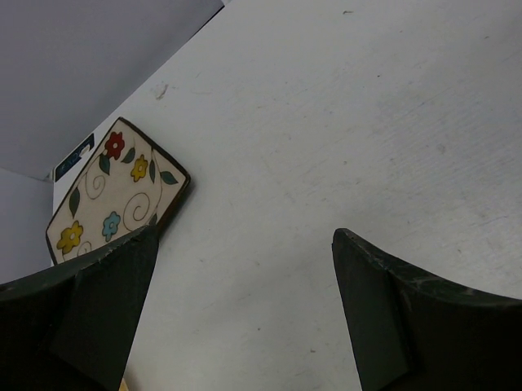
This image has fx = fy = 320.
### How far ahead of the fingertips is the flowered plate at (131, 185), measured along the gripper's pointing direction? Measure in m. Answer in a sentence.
Moving straight along its axis, the tool tip reaches the level of the flowered plate after 0.185 meters.

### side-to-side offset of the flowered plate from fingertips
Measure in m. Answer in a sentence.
The arm's lateral step to align the jaws with the flowered plate is 0.151 meters left.

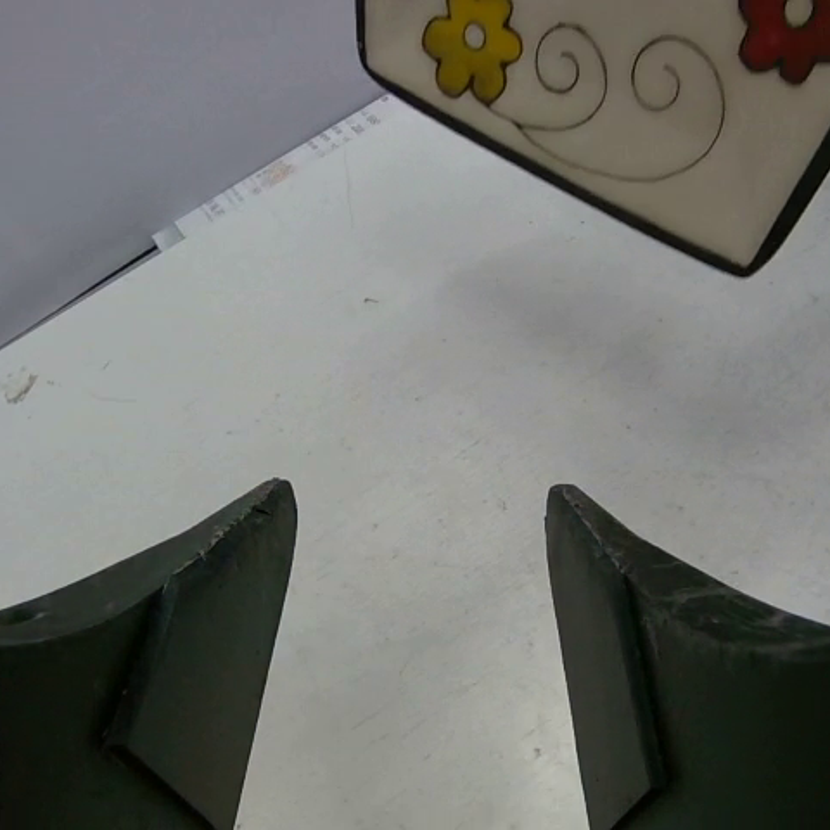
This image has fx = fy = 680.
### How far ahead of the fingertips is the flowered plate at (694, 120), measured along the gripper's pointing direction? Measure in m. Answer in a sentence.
Moving straight along its axis, the tool tip reaches the level of the flowered plate after 0.145 meters.

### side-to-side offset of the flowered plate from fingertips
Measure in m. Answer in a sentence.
The arm's lateral step to align the jaws with the flowered plate is 0.091 meters right.

